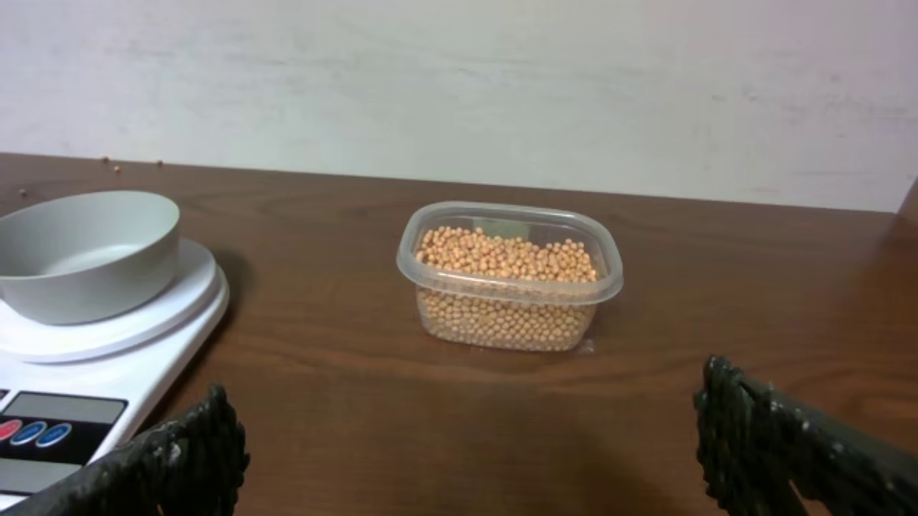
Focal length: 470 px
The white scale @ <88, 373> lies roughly 30 cm from the fingertips.
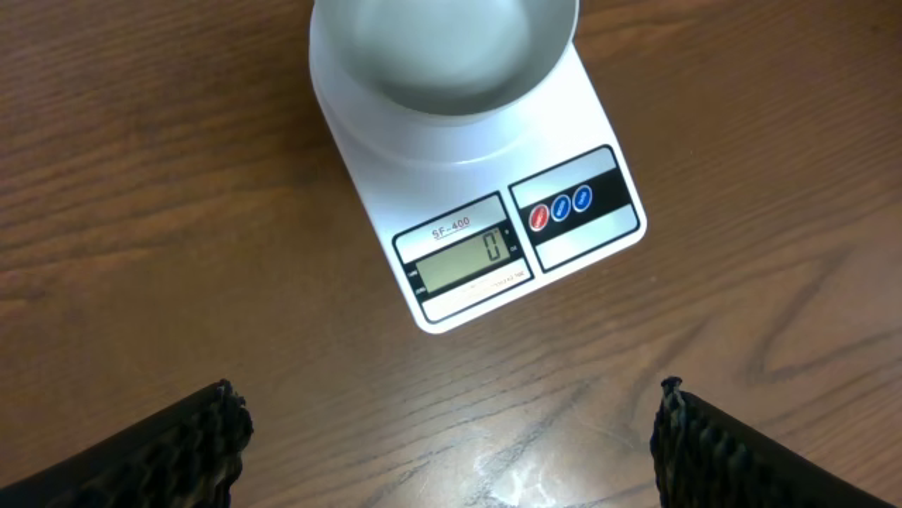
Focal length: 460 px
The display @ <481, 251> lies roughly 17 cm from the fingertips.
